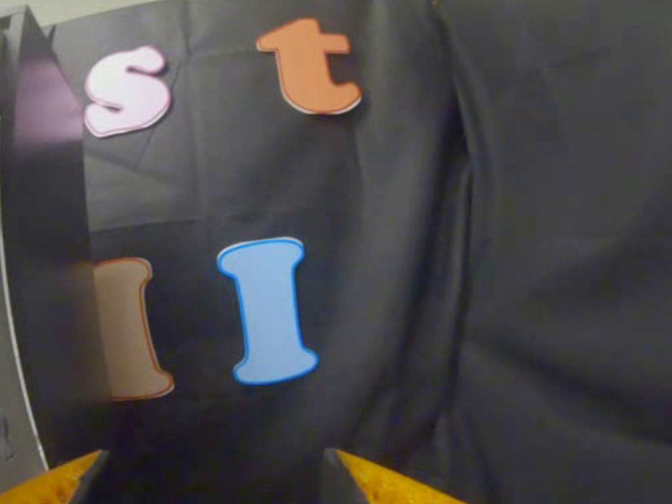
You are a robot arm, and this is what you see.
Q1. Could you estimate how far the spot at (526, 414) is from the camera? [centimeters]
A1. 67.8 cm

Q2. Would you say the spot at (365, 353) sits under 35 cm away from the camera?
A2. no

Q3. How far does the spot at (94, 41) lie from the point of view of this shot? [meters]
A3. 0.714 m

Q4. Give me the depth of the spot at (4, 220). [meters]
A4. 0.276 m

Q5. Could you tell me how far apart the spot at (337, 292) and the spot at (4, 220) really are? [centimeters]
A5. 58.1 cm

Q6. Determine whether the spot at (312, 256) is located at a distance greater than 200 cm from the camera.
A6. no

